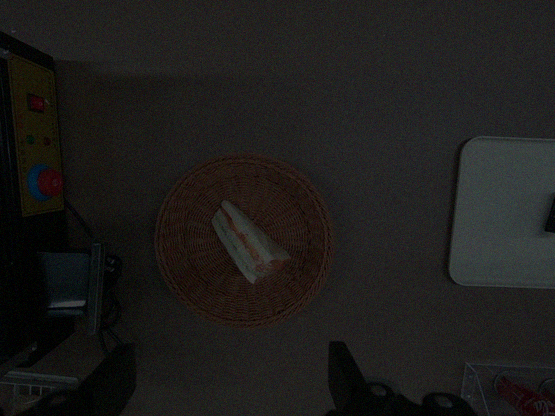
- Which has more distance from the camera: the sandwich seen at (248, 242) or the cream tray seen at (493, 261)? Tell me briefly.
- The cream tray.
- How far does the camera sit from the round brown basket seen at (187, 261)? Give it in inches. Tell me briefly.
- That's 23.4 inches.
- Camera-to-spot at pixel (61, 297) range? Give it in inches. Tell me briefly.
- Around 19.9 inches.
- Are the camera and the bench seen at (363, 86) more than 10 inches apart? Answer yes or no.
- Yes.
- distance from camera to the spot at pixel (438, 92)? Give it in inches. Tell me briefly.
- The depth is 22.5 inches.
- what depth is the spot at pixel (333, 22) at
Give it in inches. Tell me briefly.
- It's roughly 22.1 inches from the lens.
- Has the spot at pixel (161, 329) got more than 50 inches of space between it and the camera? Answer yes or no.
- No.
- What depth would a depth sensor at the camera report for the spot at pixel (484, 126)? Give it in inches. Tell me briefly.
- 22.7 inches or so.
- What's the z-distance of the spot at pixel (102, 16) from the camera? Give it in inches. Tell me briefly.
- Estimated at 22.0 inches.
